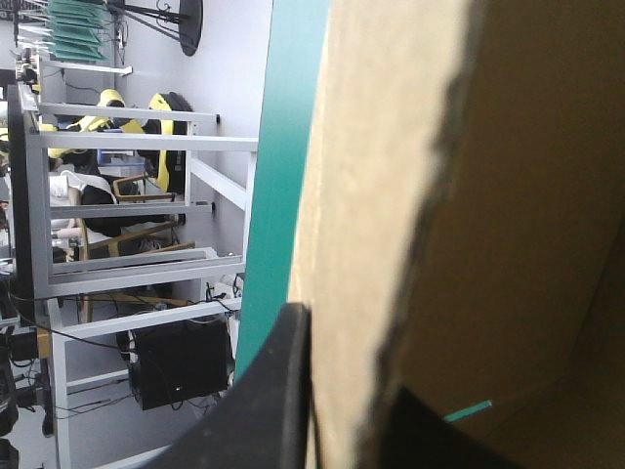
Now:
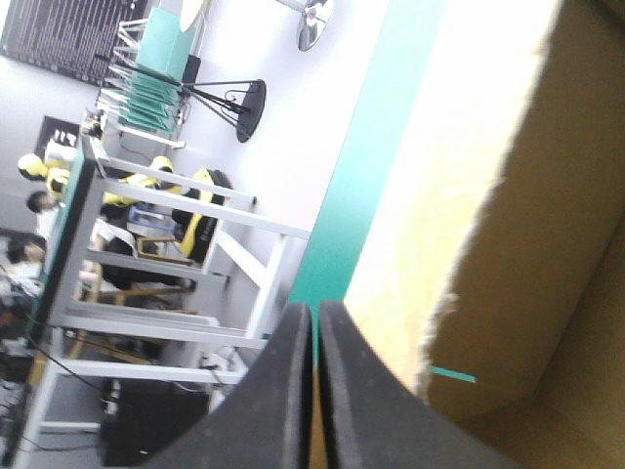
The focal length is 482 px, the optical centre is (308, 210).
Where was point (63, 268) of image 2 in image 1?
[30, 239]
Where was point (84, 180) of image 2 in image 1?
[18, 139]
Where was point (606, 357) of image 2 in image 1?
out of view
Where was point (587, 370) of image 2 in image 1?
[606, 349]
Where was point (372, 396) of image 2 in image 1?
on the gripper
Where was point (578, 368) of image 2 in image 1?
[593, 346]
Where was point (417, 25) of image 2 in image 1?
out of view
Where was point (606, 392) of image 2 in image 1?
out of view
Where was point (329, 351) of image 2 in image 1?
on the gripper
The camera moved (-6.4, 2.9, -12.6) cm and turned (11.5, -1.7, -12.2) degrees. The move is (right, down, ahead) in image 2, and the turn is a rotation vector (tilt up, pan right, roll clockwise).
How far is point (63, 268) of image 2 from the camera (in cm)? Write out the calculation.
In image 1: (30, 239)
Lens distortion: small
Without the rotation = (30, 239) rotated by (-11.5, 1.7, 12.2) degrees = (33, 277)
Parallax in x = 33 - 63 = -30 px
Pixels from centre = 33 - 308 = -275 px
Depth = (focal length × move right - pixels from centre × move ahead) / parallax = (482 × (-6.4) - (-275) × (-12.6)) / (-30) = (-3084.8 - 3465) / (-30) = -6549.8 / (-30) = 218.3 cm
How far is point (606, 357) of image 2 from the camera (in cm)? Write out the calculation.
In image 1: out of view, so can't triangulate
Depth ≈ 32.3 cm
